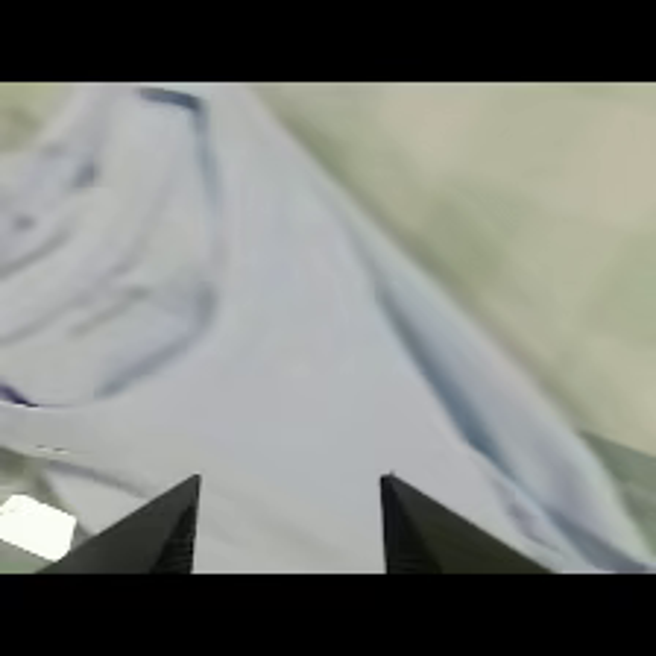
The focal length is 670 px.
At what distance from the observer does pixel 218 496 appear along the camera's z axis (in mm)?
322

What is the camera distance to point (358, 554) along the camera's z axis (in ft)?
1.006

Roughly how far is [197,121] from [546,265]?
6.16 inches

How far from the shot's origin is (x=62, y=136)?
31.0 cm

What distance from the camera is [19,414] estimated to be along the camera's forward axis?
13.63 inches

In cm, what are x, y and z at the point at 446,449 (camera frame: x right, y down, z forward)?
(6.9, 3.6, 28.7)

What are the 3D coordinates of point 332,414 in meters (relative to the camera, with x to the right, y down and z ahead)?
(0.021, 0.022, 0.298)

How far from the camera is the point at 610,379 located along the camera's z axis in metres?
0.263

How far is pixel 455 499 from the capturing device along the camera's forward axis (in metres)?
0.290

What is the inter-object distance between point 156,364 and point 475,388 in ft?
0.478

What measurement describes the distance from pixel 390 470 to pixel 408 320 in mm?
67

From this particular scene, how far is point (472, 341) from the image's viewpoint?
27.4cm

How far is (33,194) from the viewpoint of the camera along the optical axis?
31.9 centimetres

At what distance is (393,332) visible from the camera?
28.3 centimetres

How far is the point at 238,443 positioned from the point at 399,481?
13.5 centimetres

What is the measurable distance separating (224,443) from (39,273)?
0.122 m

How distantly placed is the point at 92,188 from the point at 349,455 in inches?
6.69

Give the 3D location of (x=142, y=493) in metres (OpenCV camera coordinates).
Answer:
(-0.071, 0.064, 0.334)
